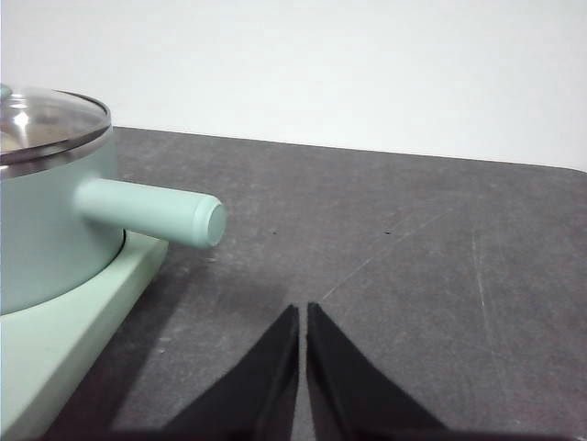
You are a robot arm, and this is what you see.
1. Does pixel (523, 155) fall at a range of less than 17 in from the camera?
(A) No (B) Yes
A
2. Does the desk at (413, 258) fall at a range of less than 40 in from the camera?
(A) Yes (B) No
A
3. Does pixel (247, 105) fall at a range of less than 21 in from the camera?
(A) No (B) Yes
A
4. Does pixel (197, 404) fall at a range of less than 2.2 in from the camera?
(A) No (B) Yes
A
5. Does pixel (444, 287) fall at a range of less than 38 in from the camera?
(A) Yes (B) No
A
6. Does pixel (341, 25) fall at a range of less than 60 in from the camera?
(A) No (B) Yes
B
